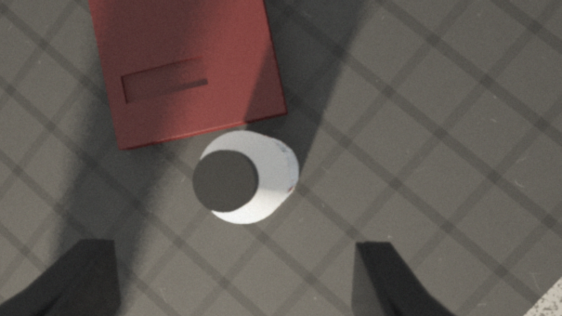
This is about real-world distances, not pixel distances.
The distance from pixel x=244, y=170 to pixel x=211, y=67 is 6 inches.
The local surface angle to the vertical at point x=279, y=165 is 25°.
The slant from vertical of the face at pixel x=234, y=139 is 25°.
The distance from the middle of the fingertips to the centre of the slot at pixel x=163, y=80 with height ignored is 5 inches.
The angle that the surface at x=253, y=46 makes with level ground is 0°.
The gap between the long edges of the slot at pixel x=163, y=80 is 1 inch.
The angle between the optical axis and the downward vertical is 6°.
